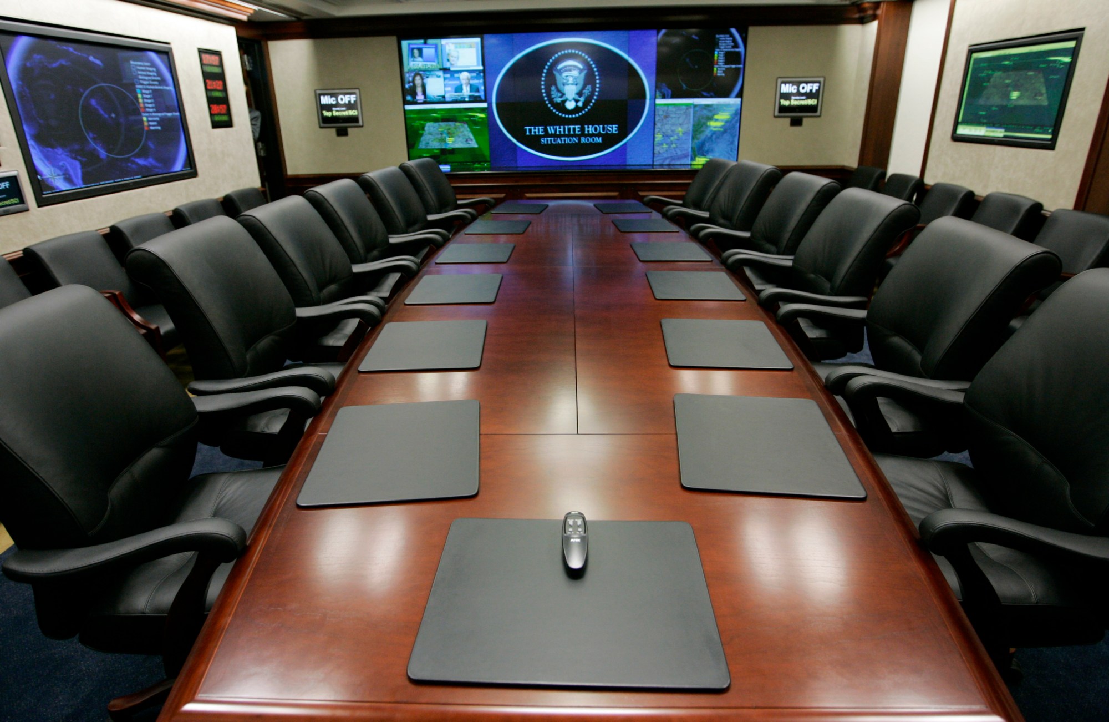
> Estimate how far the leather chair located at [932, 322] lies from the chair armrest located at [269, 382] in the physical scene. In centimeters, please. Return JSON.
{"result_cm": 192}
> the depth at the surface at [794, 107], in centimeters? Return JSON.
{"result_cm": 641}
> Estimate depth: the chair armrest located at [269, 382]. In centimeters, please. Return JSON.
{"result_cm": 208}
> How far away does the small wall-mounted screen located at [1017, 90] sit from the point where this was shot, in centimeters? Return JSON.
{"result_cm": 428}
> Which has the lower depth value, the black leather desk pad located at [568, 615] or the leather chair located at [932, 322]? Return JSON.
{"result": "black leather desk pad"}
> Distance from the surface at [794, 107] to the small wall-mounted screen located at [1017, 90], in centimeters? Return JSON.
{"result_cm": 231}
